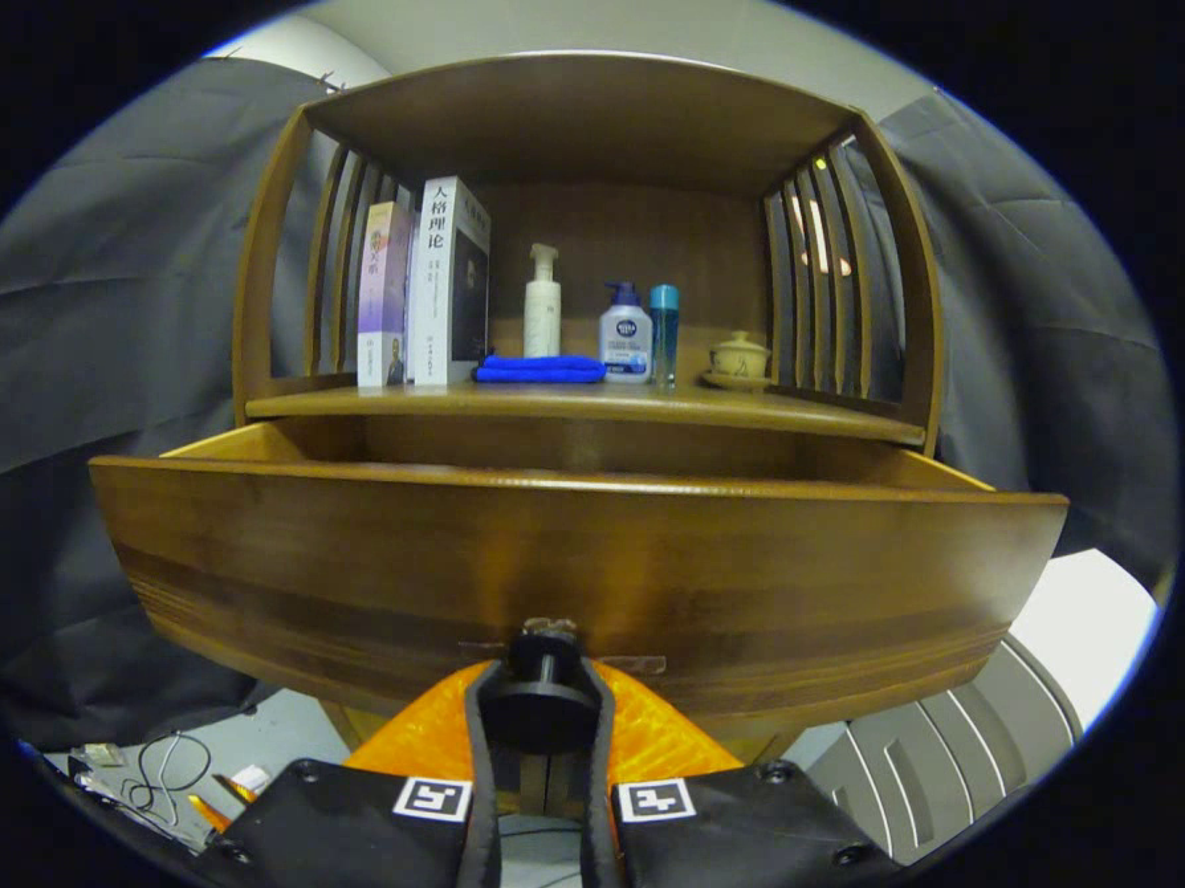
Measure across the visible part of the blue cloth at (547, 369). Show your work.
Physical span ~ 13.0 cm
Opposite edges: (477, 369), (605, 369)
Apparent span = 605 - 477 = 128 px
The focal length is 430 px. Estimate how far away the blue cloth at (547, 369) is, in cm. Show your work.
Distance from the camera = focal length * physical span / apparent span = 430 * 13.0 / 128 = 43.7 cm
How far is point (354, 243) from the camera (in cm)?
40.1
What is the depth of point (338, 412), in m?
0.28
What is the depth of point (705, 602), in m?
0.15
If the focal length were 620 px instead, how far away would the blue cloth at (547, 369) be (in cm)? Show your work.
Distance from the camera = focal length * physical span / apparent span = 620 * 13.0 / 128 = 63.0 cm
